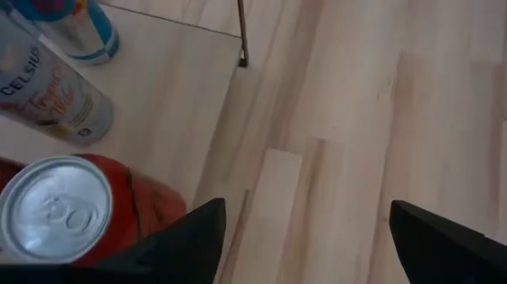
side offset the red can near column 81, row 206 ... left 11 centimetres
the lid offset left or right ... left 13 centimetres
